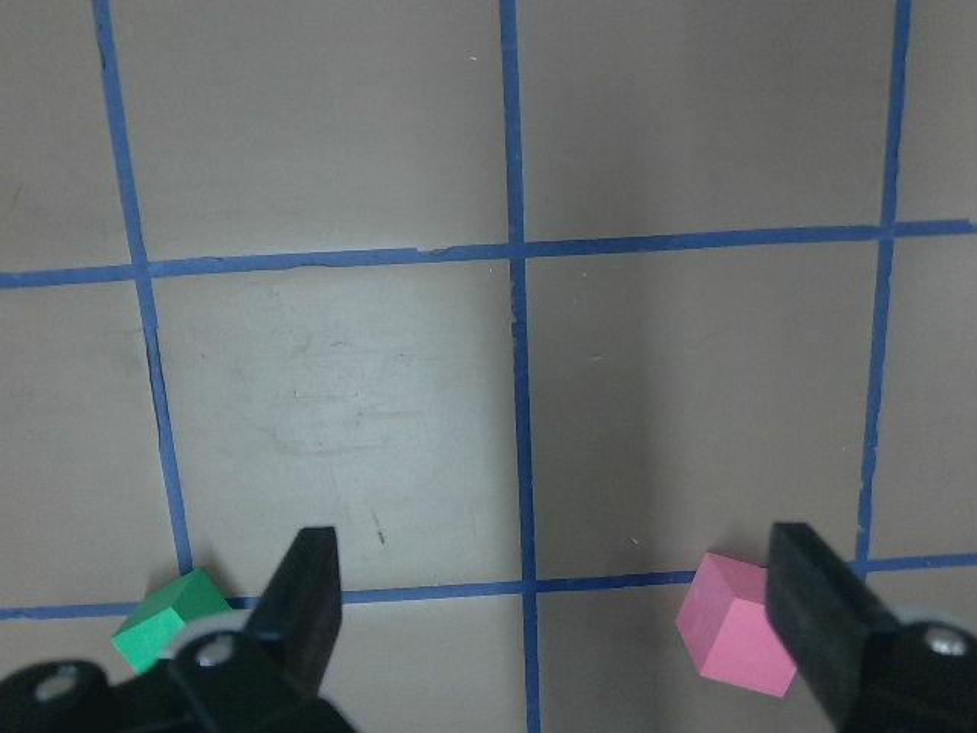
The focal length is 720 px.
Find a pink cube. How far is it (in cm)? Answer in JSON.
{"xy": [736, 623], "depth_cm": 45.4}
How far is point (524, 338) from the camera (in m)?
0.470
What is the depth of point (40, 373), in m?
0.467
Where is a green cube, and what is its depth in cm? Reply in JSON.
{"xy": [171, 616], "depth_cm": 45.5}
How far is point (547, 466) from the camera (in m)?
0.490
